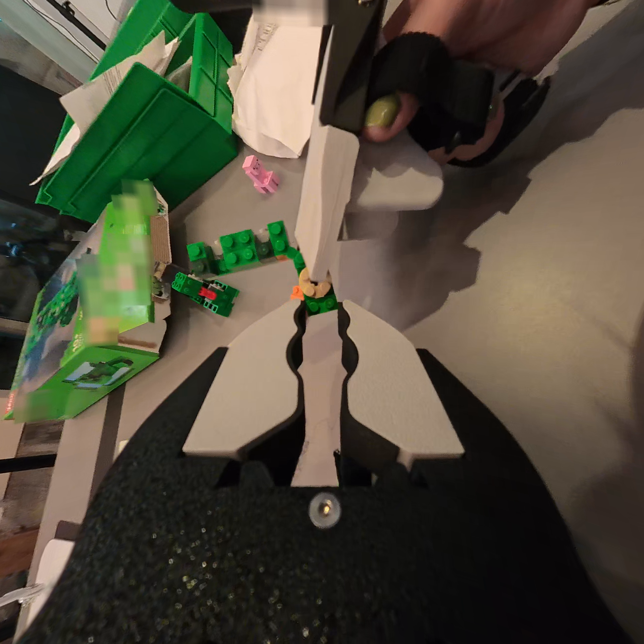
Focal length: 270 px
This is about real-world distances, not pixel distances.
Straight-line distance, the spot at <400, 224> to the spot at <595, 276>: 117mm.
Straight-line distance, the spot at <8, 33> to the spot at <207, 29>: 4265mm.
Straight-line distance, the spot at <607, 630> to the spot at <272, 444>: 63mm.
